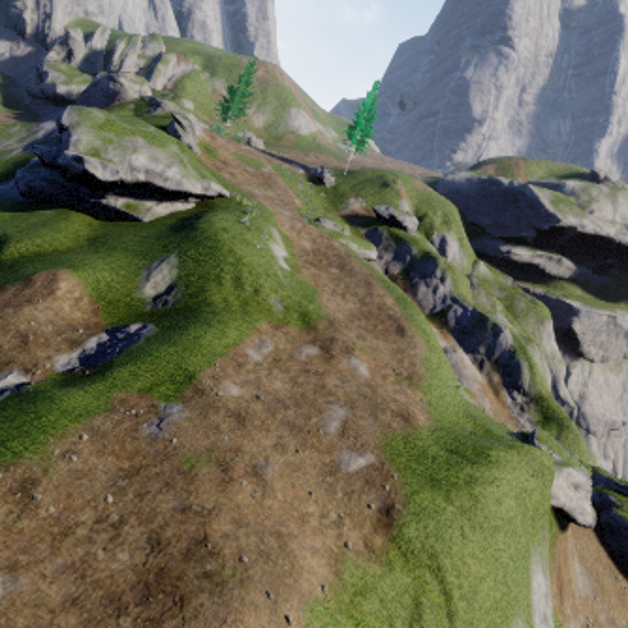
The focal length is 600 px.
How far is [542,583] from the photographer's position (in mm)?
30747

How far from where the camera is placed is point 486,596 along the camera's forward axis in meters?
25.7

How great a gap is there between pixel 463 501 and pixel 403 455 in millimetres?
2766

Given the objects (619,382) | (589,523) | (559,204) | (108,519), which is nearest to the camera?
(108,519)

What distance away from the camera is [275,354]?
105ft

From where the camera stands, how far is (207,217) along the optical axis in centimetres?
3949

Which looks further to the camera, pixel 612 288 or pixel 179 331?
pixel 612 288

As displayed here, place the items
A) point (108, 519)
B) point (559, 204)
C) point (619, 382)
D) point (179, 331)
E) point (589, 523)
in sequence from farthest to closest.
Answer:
1. point (619, 382)
2. point (559, 204)
3. point (589, 523)
4. point (179, 331)
5. point (108, 519)

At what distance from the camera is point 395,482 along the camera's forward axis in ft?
86.0

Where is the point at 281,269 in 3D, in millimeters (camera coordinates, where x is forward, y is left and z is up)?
(38941, 2339, 2982)

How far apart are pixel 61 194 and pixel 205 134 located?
20818 millimetres

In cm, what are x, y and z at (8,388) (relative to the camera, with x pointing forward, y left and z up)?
(2489, 1339, -326)

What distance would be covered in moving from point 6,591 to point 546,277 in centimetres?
6695

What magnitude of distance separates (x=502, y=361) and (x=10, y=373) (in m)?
34.2

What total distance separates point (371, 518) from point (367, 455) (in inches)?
114

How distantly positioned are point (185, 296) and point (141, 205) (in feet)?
37.9

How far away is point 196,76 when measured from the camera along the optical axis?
2923 inches

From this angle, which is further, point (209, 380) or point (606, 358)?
point (606, 358)

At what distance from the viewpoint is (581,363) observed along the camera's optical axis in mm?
71228

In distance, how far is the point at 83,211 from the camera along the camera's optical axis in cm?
4213

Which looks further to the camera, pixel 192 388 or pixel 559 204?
pixel 559 204

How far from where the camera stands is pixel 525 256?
68452 millimetres

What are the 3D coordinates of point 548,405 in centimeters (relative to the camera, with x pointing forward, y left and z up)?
(4578, -1537, -583)
